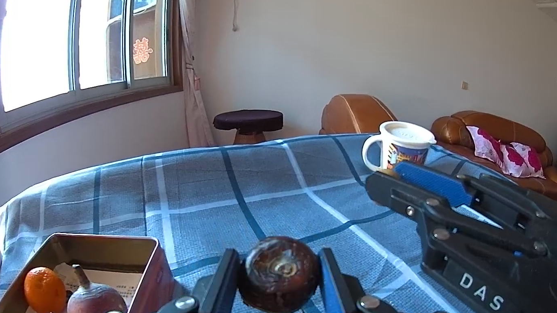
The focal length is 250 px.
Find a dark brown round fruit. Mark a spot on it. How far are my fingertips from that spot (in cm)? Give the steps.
Where the fingertips would meet: pixel (276, 257), depth ≈ 13.1 cm
Dark brown round fruit: pixel (281, 273), depth ≈ 10.4 cm
Ahead = object depth − fingertip depth = 10.4 − 13.1 = -2.7 cm
Right of the fingertips ≈ 0.2 cm
Down from the fingertips ≈ 0.0 cm
Distance = √(ahead² + right² + down²) = √((-2.7)² + 0.2² + 0.0²) = 2.7 cm
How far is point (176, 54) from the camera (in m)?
1.873
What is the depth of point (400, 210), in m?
0.121
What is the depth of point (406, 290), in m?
0.195
